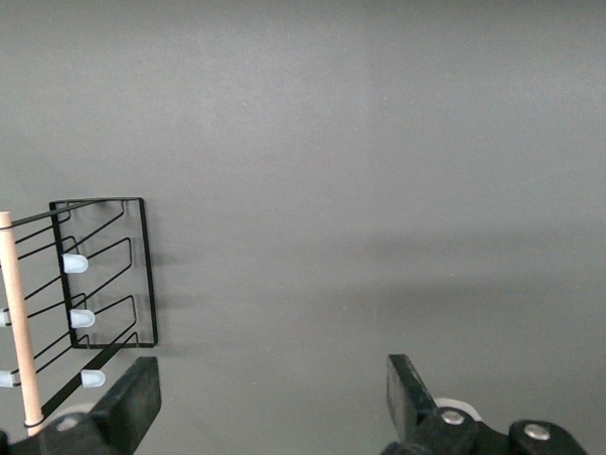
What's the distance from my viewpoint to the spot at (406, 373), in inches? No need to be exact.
around 5 in
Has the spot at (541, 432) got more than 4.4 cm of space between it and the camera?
yes
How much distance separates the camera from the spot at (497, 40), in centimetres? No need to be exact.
around 49 cm
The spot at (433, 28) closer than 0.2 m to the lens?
no
